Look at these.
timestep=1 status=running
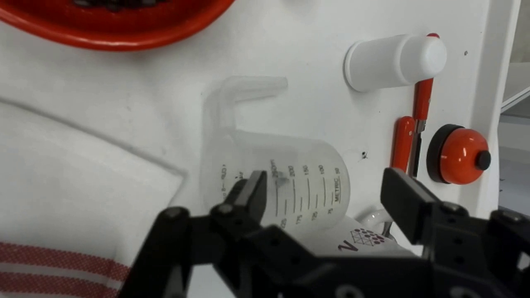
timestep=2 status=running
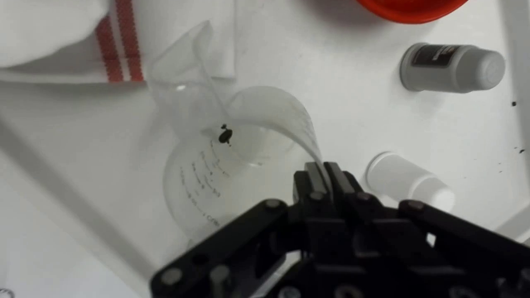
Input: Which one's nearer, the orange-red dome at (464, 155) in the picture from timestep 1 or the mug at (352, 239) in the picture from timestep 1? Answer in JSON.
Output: {"value": "mug"}
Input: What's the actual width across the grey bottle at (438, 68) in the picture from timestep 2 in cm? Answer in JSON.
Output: {"value_cm": 4.0}
